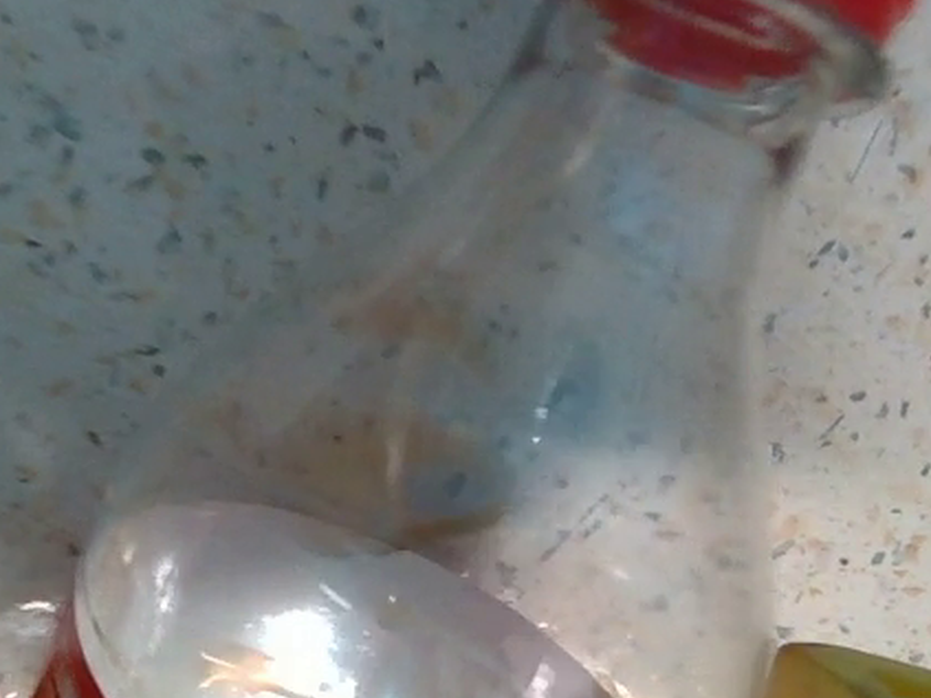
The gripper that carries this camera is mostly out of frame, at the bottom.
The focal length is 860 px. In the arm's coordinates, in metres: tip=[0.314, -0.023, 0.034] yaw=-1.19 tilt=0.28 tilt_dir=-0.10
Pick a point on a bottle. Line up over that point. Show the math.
Bottle: pixel (414, 633)
Going straight down, the gripper lands at: (371, 675)
Gap right in the picture ~ 0.006 m
Gap up in the picture ~ 0.003 m
Picture right, in the arm's axes = (cos(yaw), sin(yaw)) = (cos(-1.19), sin(-1.19)) = (0.372, -0.928)
Picture up, in the arm's axes = (-sin(yaw), cos(yaw)) = (0.928, 0.372)
Move = gap right * picture right + gap up * picture up = 0.006 * (0.372, -0.928) + 0.003 * (0.928, 0.372) = (0.005, -0.004) m
Goal = tip + move = (0.314, -0.023) + (0.005, -0.004) = (0.319, -0.027) m
Length of the move = sqrt(0.005**2 + (-0.004)**2) = 0.006 m
Lined up already (within 0.02 m)? 0.006 < 0.02, so yes
